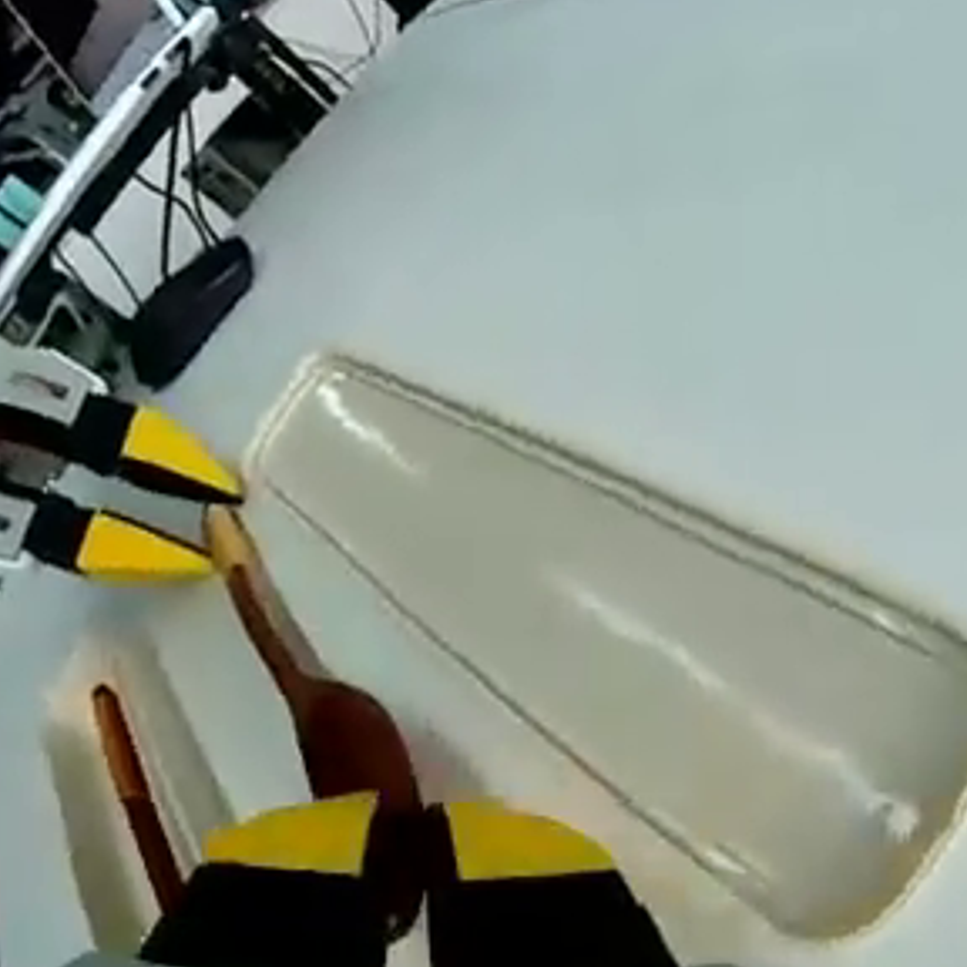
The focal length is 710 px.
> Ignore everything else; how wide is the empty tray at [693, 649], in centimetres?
approximately 5.3 centimetres
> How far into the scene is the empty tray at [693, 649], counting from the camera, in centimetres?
approximately 11.5 centimetres
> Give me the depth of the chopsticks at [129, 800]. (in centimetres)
approximately 19.4 centimetres
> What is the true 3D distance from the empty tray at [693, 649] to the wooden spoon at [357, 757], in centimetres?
approximately 7.0 centimetres
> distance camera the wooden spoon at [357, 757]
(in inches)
approximately 5.4 inches
